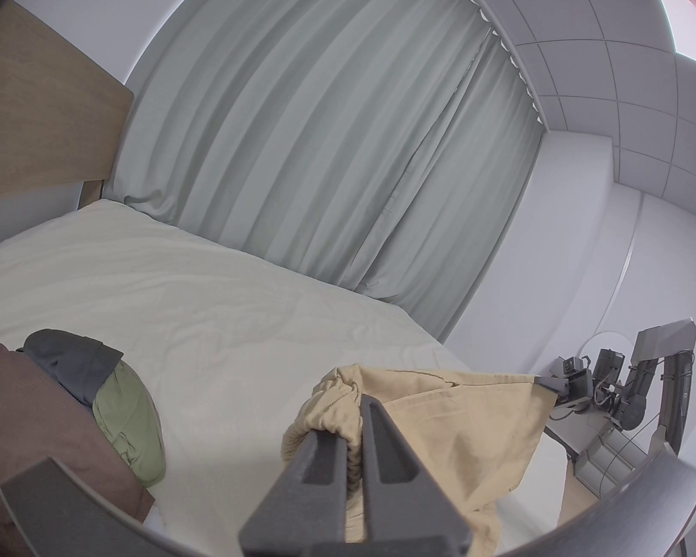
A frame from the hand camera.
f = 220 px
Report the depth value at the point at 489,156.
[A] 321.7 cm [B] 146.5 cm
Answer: B
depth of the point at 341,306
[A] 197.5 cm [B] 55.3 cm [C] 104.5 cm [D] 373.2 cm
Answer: C
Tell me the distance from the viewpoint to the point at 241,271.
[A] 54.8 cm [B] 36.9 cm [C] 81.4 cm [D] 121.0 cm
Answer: C
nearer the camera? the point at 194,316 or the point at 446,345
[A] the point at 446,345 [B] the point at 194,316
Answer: B
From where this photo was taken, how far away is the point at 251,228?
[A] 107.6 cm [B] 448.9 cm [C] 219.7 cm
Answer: A
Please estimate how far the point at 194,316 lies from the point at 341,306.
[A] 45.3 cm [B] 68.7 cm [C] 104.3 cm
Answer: B
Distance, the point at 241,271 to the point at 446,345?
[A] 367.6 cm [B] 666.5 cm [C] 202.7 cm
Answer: C
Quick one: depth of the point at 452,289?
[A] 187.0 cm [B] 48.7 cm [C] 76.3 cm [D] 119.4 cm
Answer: A
